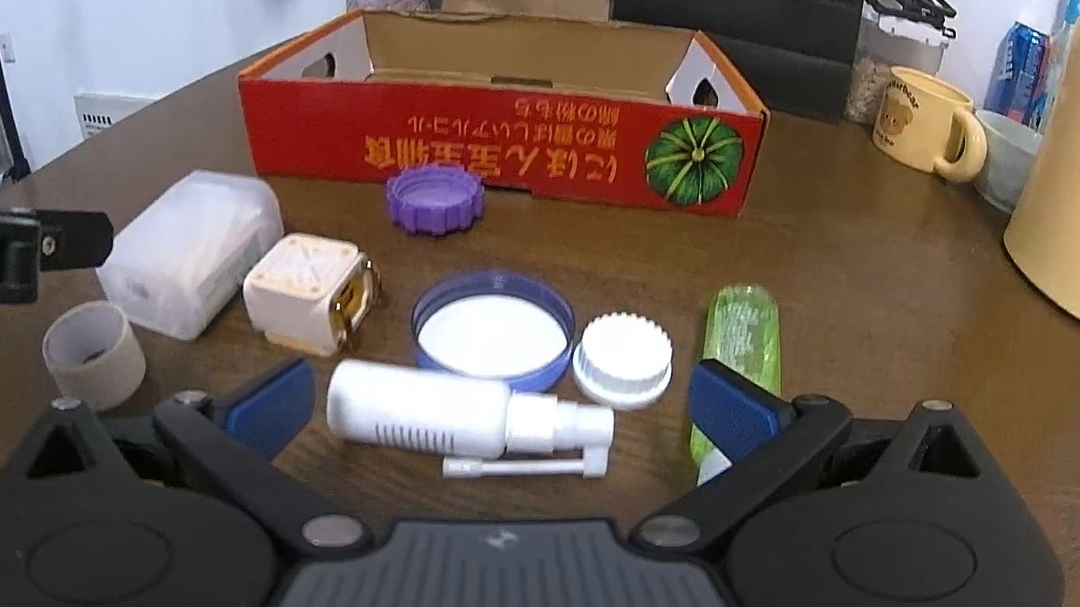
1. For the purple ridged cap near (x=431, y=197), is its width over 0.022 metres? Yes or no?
Yes.
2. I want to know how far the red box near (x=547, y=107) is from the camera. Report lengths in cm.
31.9 centimetres.
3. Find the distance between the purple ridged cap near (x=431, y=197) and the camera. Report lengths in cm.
31.2 centimetres.
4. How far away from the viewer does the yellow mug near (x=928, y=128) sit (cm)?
41.8 centimetres.
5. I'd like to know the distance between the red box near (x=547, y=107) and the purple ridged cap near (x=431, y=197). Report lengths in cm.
8.2 centimetres.
